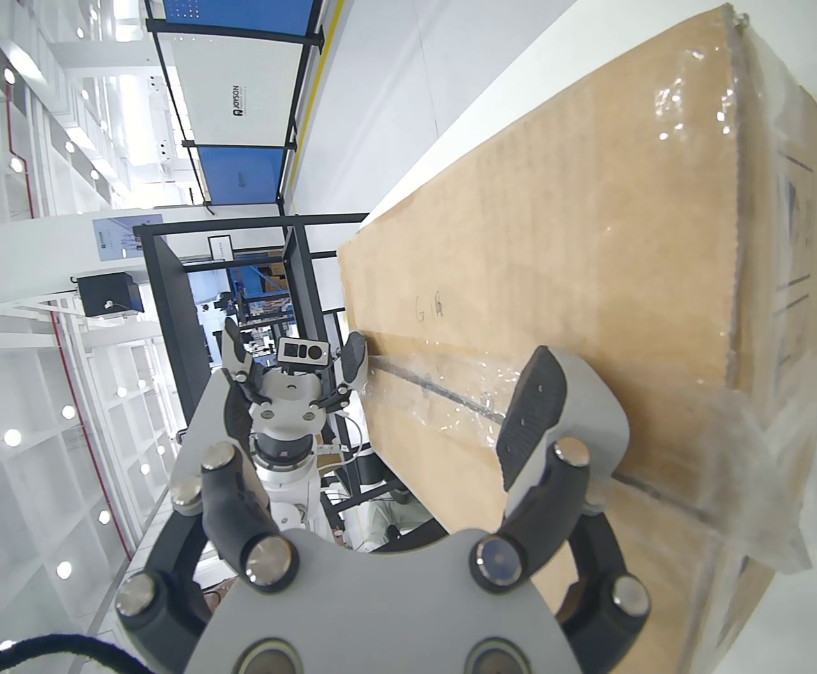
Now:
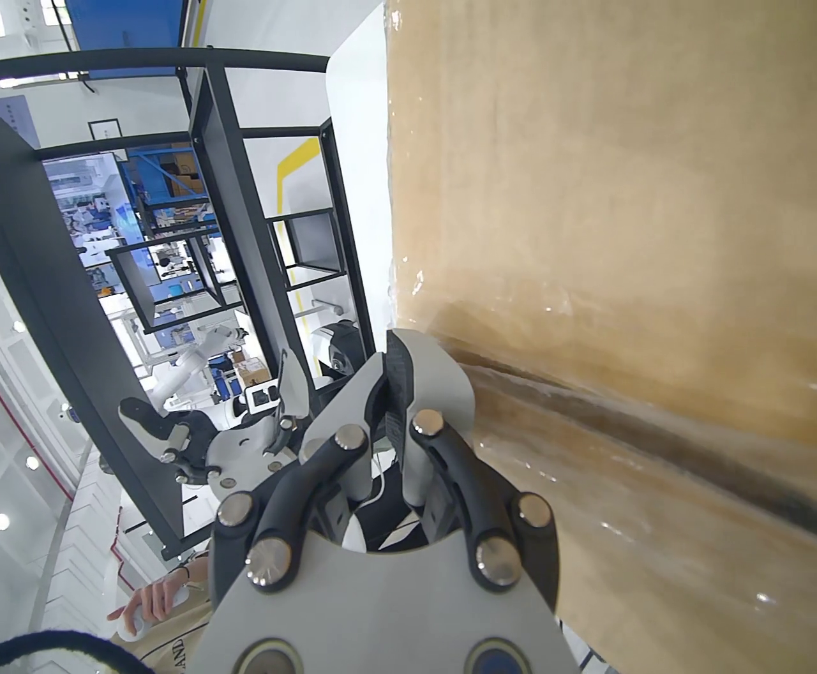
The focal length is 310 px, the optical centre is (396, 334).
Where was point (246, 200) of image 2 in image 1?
[310, 299]
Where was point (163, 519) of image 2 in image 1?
hidden
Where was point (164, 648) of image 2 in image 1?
hidden
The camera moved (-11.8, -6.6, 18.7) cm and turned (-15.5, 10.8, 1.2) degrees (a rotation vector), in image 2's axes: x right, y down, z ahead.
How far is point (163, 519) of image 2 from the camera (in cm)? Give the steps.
In image 1: hidden, so can't triangulate
Estimated depth ≈ 53.3 cm
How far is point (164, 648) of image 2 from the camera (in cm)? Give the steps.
In image 1: hidden, so can't triangulate
Estimated depth ≈ 60.2 cm
